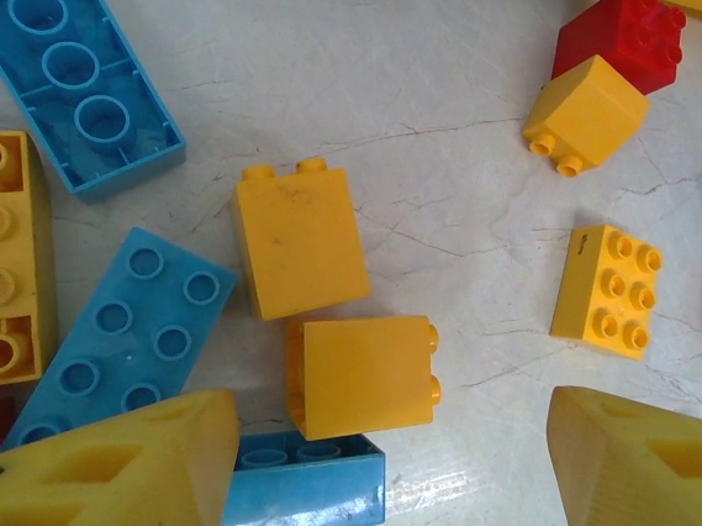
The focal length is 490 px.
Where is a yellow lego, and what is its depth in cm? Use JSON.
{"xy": [607, 290], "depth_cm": 18.6}
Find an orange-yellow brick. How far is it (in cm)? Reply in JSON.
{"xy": [28, 306], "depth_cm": 12.0}
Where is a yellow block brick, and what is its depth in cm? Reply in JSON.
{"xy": [358, 374], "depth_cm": 13.6}
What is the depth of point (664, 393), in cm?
22.0
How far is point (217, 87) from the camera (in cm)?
16.3
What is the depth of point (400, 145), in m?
0.185
